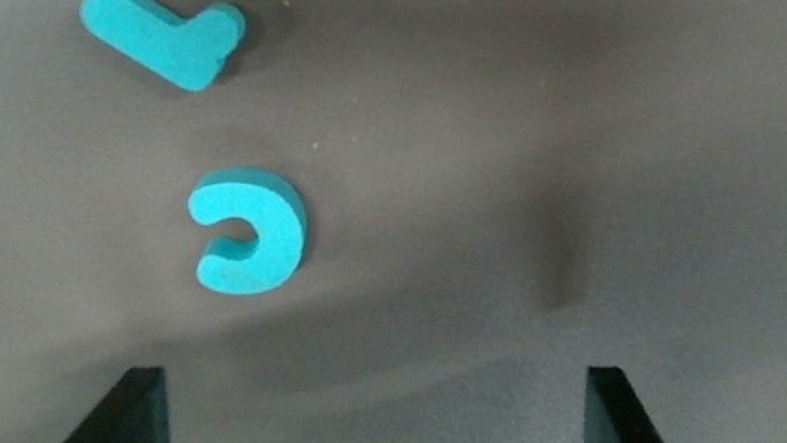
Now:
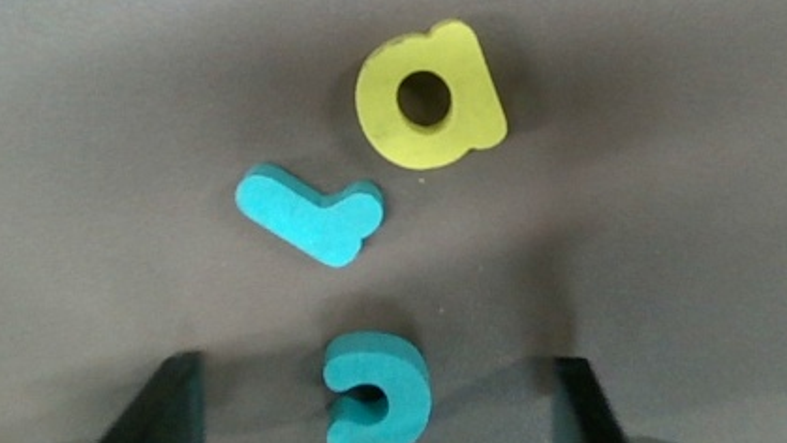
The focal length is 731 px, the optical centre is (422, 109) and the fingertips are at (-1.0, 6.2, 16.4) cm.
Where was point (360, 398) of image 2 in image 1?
[235, 237]
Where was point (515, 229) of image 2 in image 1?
[388, 57]
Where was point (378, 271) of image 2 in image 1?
[247, 101]
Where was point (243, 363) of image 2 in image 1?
[112, 203]
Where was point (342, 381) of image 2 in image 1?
[210, 215]
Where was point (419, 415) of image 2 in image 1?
[291, 250]
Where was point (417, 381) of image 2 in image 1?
[287, 215]
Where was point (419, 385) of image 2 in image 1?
[289, 219]
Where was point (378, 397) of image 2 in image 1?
[249, 233]
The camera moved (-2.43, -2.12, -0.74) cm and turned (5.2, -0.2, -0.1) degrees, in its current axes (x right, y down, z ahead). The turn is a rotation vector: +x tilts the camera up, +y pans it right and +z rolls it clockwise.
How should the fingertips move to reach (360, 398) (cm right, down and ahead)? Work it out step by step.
In image 1: (235, 237)
Lens distortion: small
With the camera's turn undone = (235, 237) rotated by (-5.2, 0.2, 0.1) degrees = (234, 306)
Shift in x = 234 - 360 = -126 px
Pixels from centre = 234 - 422 = -188 px
Depth = (focal length * move right - pixels from centre * move ahead) / shift = (731 * (-2.43) - (-188) * (-0.74)) / (-126) = (-1776.33 - 139.12) / (-126) = -1915.45 / (-126) = 15.2 cm
Right of the camera = (x - centre x) * depth / focal length = (360 - 422) * 15.2 / 731 = -1.3 cm
Down from the camera = (y - centre y) * depth / focal length = (398 - 109) * 15.2 / 731 = 6.0 cm
From the fingertips = (right, down, depth) - fingertips = (-1.3, 6.0, 15.2) - (-1.0, 6.2, 16.4) = (-0.3, -0.2, -1.2) cm
Would closing now pinch that exact spot? yes
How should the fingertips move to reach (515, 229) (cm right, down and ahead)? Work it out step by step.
In image 1: (388, 57)
Lens distortion: small
With the camera's turn undone = (388, 57) rotated by (-5.2, 0.2, 0.1) degrees = (391, 123)
Shift in x = 391 - 515 = -124 px
Pixels from centre = 391 - 422 = -31 px
Depth = (focal length * move right - pixels from centre * move ahead) / shift = (731 * (-2.43) - (-31) * (-0.74)) / (-124) = (-1776.33 - 22.94) / (-124) = -1799.27 / (-124) = 14.5 cm
Right of the camera = (x - centre x) * depth / focal length = (515 - 422) * 14.5 / 731 = 1.8 cm
Down from the camera = (y - centre y) * depth / focal length = (229 - 109) * 14.5 / 731 = 2.4 cm
From the fingertips = (right, down, depth) - fingertips = (1.8, 2.4, 14.5) - (-1.0, 6.2, 16.4) = (2.8, -3.8, -1.9) cm
Would closing now pinch that exact spot? no
